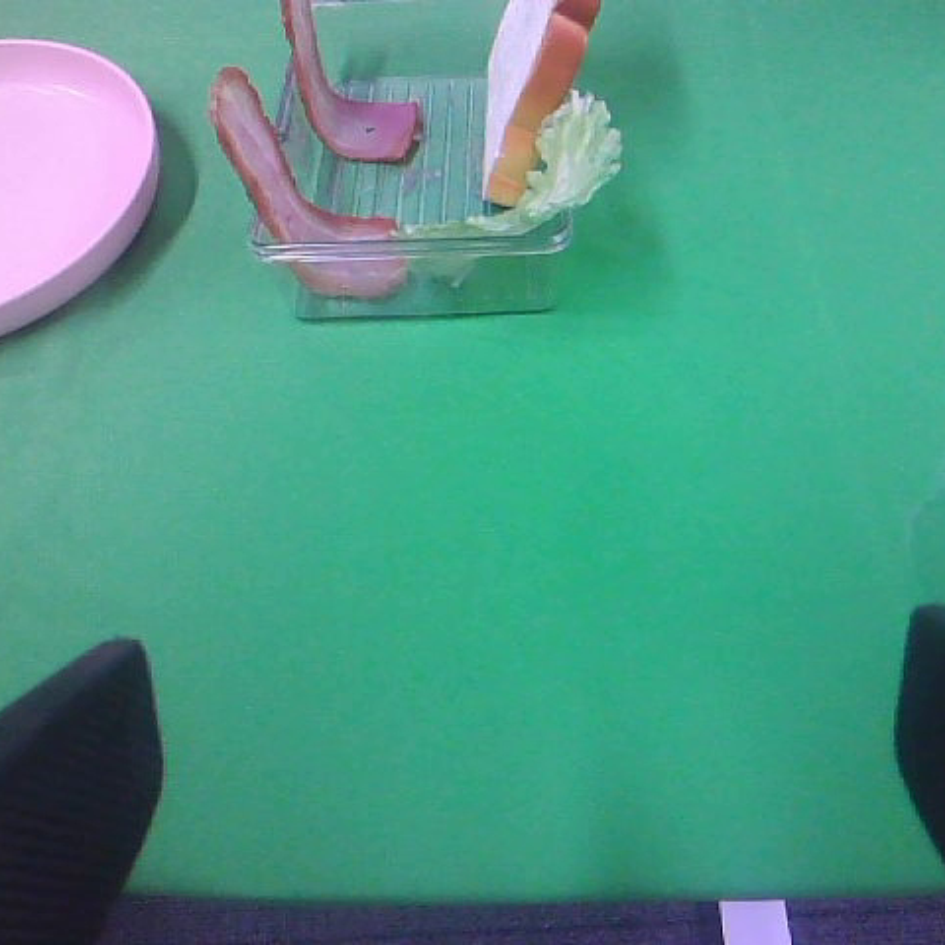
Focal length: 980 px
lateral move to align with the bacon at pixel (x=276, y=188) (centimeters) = left 9.2
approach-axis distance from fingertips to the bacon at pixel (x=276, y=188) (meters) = 0.331
